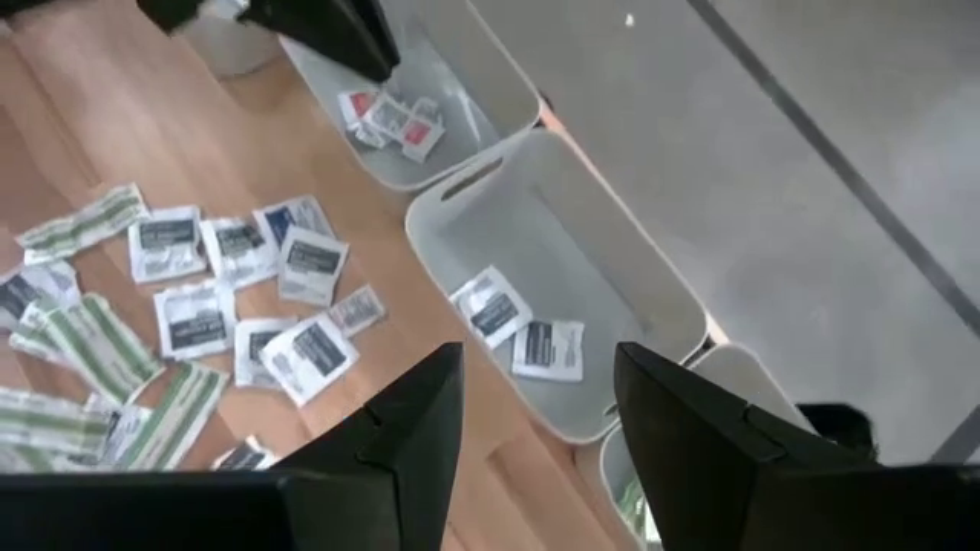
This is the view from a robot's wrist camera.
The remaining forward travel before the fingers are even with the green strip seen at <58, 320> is 8 inches.
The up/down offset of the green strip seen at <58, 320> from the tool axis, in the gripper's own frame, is 4 inches down.
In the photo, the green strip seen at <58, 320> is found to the left of the gripper.
